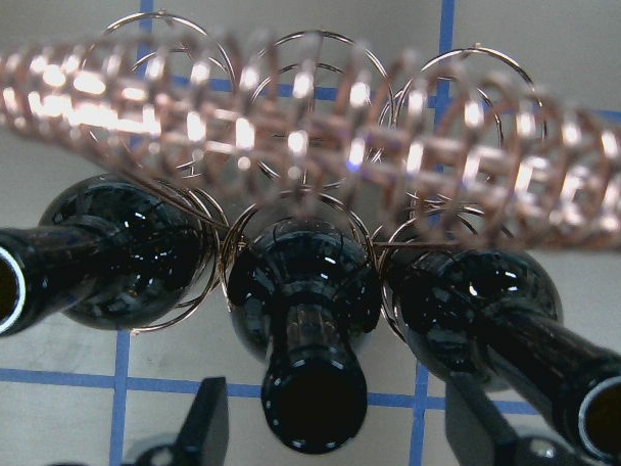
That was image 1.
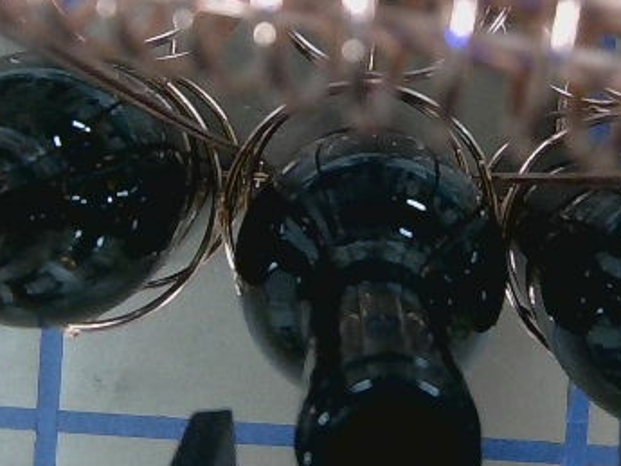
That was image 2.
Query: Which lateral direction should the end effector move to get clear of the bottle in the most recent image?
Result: right
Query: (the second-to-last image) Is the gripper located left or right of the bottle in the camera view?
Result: right
